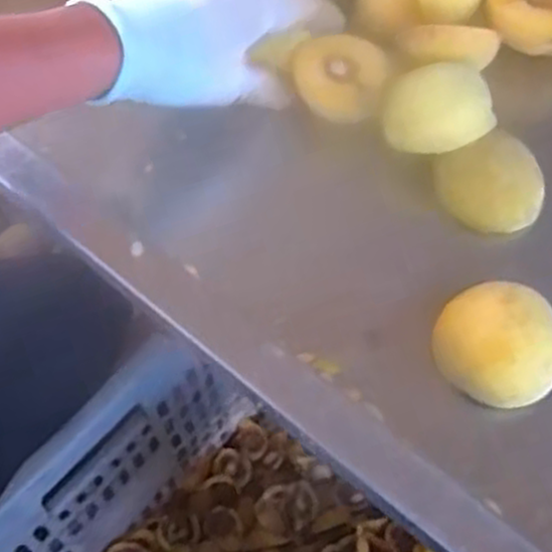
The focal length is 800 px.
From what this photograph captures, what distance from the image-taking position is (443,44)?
49.0 centimetres

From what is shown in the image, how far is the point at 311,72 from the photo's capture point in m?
0.51

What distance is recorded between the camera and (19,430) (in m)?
0.52

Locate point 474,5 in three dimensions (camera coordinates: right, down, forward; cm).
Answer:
(13.6, -18.7, 53.8)

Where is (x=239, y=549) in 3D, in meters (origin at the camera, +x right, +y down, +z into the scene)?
(-0.033, 0.241, 0.739)

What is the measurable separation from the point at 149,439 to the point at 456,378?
0.31 meters

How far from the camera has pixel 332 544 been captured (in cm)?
71.7

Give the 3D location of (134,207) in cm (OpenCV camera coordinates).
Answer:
(-8.8, -4.3, 49.3)

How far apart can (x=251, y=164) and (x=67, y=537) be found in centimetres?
32.3

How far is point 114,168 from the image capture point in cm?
50.5

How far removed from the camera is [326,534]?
72.7 cm

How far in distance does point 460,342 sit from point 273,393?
0.10 meters

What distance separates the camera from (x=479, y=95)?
466 mm

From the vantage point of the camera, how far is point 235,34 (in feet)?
1.52

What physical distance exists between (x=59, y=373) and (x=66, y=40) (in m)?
0.22

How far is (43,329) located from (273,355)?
205 mm

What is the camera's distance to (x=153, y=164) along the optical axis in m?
0.51
